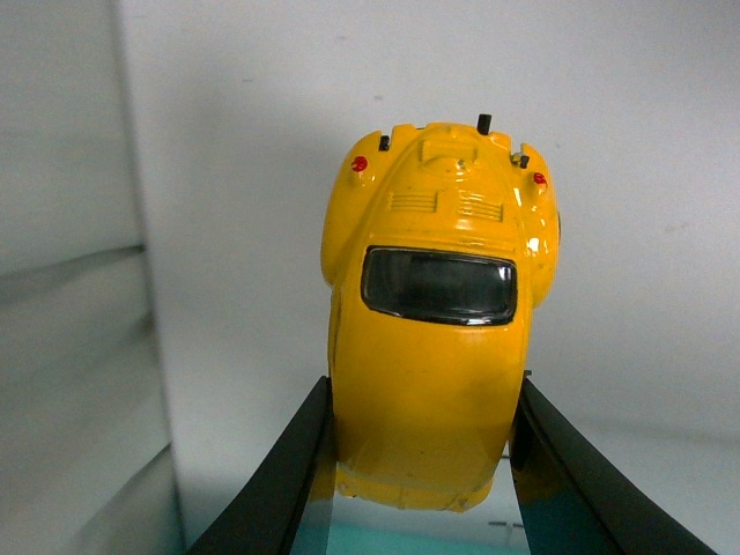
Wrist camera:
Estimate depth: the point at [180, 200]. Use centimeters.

about 24.4cm

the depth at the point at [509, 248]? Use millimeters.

about 78mm

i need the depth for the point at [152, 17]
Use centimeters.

about 22.2cm

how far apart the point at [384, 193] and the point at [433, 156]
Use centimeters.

about 1.1cm

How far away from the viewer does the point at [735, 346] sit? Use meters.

about 0.210m

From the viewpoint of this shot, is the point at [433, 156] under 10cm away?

yep

